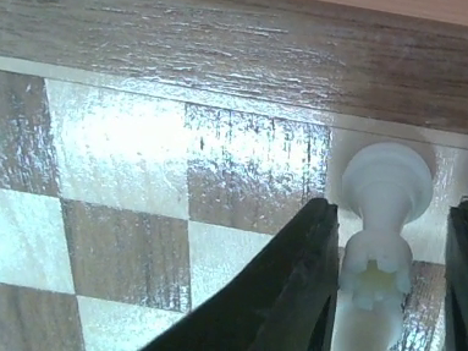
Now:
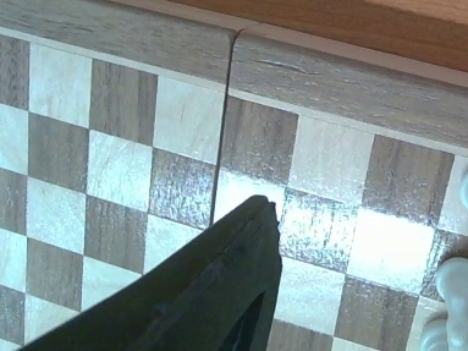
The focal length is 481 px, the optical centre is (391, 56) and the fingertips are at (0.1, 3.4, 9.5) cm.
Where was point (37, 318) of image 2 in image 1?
out of view
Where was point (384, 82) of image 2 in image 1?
[179, 7]
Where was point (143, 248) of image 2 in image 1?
out of view
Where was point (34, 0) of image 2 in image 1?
out of view
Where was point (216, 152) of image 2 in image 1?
out of view
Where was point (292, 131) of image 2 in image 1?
[41, 108]
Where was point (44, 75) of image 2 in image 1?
out of view
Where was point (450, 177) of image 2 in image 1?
[327, 167]
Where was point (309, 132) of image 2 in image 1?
[71, 108]
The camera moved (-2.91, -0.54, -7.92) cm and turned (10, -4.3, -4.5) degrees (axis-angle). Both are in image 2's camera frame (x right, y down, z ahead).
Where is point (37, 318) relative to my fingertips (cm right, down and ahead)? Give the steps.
Match in image 1: out of view, so can't triangulate
Estimated depth ≈ 22.4 cm
Right of the camera ≈ -16.7 cm
Down from the camera ≈ 12.4 cm
From the fingertips = (right, down, depth) - fingertips = (-16.7, 12.4, 22.4) - (0.1, 3.4, 9.5) = (-16.8, 9.0, 12.9) cm
Between the fingers? no
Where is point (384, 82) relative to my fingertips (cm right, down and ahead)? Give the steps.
Match in image 1: (179, 7)
Lens distortion: small
With the camera's turn undone = (179, 7) rotated by (-10, 4.3, 4.5) degrees = (223, 77)
Disparity in x = 223 - 384 = -161 px
Pixels from centre = 223 - 391 = -168 px
Depth = (focal length · move right - pixels from centre · move ahead) / disparity = (481 · (-2.91) - (-168) · (-7.92)) / (-161) = (-1399.71 - 1330.56) / (-161) = -2730.27 / (-161) = 17.0 cm
Right of the camera = (x - centre x) · depth / focal length = (384 - 391) · 17.0 / 481 = -0.2 cm
Down from the camera = (y - centre y) · depth / focal length = (82 - 56) · 17.0 / 481 = 0.9 cm
From the fingertips = (right, down, depth) - fingertips = (-0.2, 0.9, 17.0) - (0.1, 3.4, 9.5) = (-0.3, -2.5, 7.5) cm
Between the fingers? no
